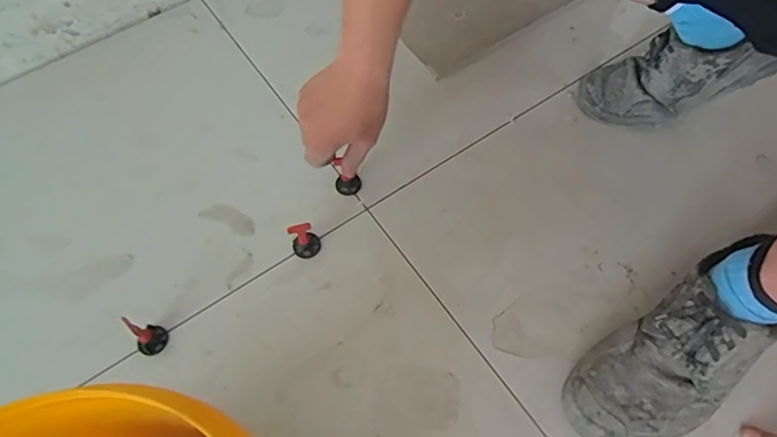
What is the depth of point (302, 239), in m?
0.542
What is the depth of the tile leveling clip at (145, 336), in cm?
50.8
